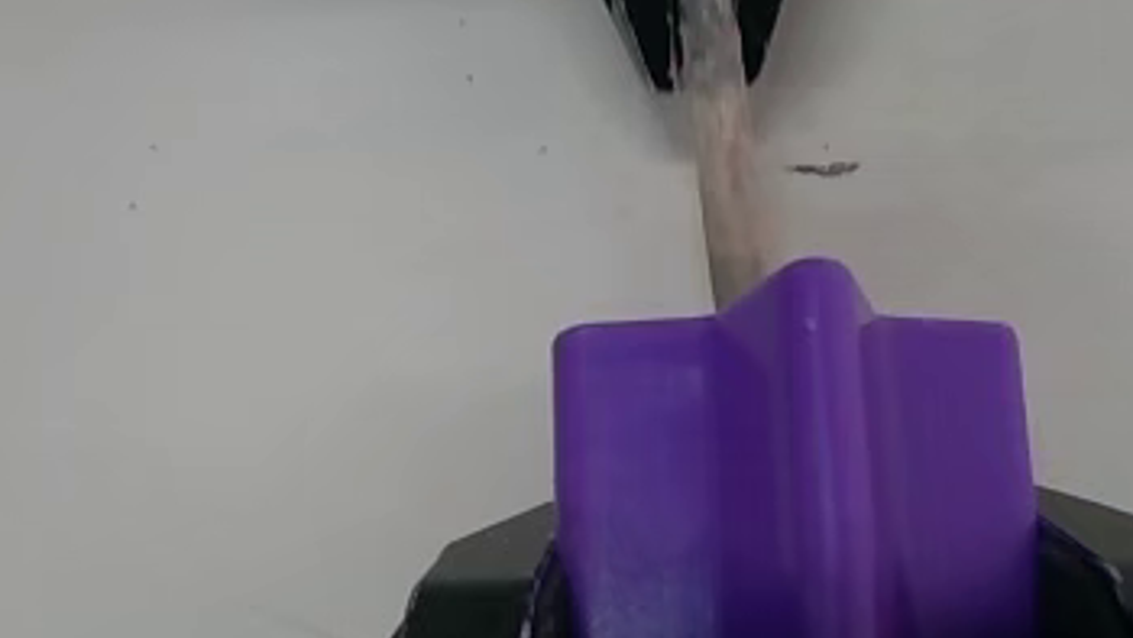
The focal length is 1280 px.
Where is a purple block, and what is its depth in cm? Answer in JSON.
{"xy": [797, 500], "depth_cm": 7.6}
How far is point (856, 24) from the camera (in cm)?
11.9
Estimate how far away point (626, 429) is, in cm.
8.4
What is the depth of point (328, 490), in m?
0.107
